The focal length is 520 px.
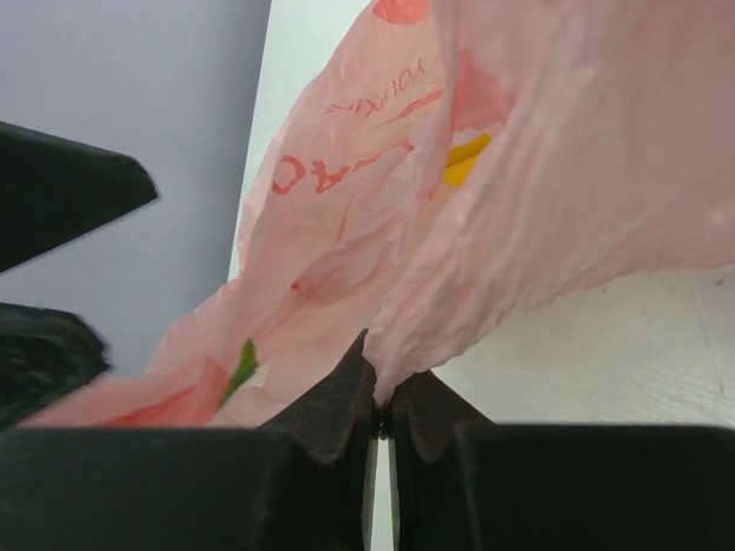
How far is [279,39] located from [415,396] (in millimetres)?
489

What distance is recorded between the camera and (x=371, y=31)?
0.21 metres

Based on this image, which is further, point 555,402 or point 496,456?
point 555,402

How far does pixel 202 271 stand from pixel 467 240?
1.731 feet

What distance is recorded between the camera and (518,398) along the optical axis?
0.961ft

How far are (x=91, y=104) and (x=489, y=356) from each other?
1.423ft

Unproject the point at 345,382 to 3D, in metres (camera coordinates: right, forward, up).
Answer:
(-0.004, 0.101, -0.021)

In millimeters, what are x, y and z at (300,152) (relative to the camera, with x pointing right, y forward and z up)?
(-25, 197, 46)

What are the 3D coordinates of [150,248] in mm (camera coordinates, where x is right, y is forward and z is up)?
(-230, 562, 29)

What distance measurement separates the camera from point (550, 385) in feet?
0.91

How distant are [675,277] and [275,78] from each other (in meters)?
0.41

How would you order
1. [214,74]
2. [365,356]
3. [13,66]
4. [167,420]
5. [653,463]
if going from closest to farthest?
[653,463] < [365,356] < [167,420] < [13,66] < [214,74]

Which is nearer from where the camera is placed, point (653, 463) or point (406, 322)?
point (653, 463)

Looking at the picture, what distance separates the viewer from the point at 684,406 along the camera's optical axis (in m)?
0.23

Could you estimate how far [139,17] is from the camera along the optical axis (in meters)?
0.50

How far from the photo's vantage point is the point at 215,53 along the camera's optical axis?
547 mm

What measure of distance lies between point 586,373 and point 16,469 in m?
0.27

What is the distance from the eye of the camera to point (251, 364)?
17.5cm

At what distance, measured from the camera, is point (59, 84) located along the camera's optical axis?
47.6 cm

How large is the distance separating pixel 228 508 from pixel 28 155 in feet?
0.46

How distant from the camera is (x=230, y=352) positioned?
176 mm

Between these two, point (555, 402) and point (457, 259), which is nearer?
point (457, 259)

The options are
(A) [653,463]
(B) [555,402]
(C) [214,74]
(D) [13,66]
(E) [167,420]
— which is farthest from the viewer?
(C) [214,74]
